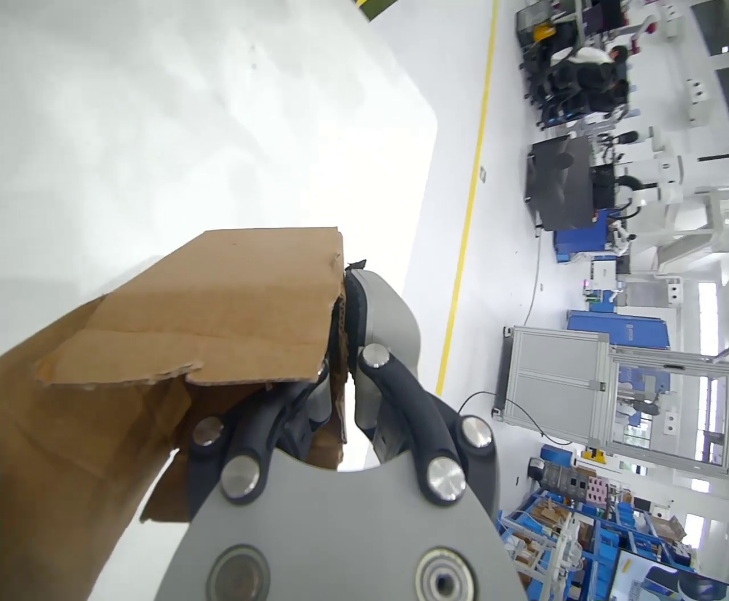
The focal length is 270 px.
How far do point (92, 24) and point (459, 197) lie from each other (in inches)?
85.23

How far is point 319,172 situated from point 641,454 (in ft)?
10.852

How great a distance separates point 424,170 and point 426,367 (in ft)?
4.862

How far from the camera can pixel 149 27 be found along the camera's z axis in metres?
0.235

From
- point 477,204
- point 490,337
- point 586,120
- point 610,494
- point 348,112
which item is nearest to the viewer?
point 348,112

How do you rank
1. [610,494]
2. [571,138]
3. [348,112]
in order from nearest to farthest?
[348,112], [571,138], [610,494]

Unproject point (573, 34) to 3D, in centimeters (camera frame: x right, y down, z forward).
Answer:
(259.0, -299.6, 286.0)

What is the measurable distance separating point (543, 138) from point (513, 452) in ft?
14.726

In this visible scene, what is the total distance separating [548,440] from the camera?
499.8 centimetres

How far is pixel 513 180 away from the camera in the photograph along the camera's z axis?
2.983m

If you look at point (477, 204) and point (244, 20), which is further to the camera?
point (477, 204)

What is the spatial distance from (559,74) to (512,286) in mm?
2664

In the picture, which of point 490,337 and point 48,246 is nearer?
point 48,246

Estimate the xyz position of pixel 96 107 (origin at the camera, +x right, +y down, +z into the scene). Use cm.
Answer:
(-21.3, -15.3, 21.5)

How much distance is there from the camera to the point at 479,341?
2423mm

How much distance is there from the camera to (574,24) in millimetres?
2817

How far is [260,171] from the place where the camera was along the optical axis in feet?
1.026

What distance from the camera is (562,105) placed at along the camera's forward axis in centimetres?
345.2

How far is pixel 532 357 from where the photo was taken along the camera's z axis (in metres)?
2.681

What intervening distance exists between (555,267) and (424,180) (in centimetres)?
561.9

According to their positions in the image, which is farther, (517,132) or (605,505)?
(605,505)

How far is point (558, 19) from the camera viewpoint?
284.8 cm

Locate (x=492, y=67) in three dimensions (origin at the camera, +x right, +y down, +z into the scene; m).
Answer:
(1.347, -2.145, 2.499)
